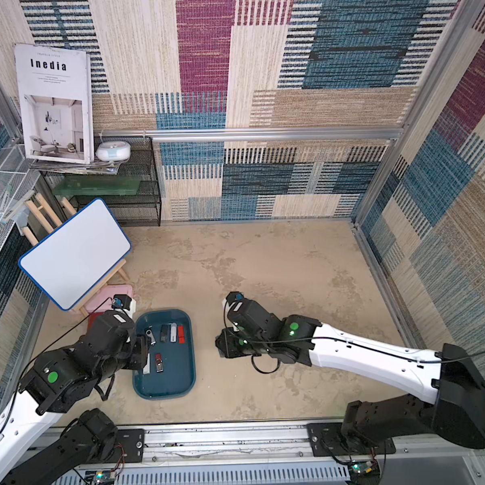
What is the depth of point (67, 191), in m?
0.933
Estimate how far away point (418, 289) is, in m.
0.947
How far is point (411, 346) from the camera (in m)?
0.938
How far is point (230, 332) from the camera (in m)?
0.691
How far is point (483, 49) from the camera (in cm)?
70.7
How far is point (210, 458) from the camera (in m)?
0.741
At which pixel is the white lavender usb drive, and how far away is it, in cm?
(173, 328), 93.9 cm
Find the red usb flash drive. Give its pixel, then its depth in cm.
(182, 339), 91.1 cm
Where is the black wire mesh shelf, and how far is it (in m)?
(132, 197), 1.171 m
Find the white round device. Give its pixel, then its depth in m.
(110, 150), 0.902 m
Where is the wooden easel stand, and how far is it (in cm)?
(51, 218), 83.8 cm
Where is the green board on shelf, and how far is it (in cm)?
(70, 184), 101.2 cm
